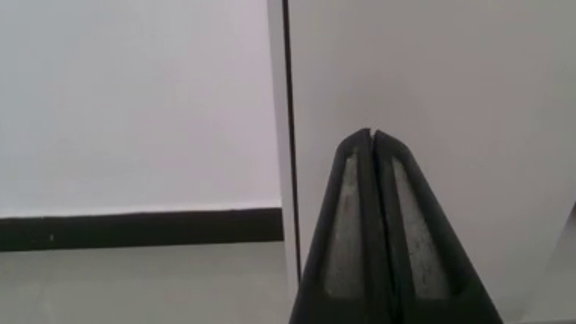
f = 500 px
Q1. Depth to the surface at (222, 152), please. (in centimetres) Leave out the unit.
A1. 74.7

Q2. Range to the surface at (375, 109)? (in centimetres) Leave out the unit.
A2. 34.8

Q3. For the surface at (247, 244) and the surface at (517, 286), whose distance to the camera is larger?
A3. surface at (247, 244)

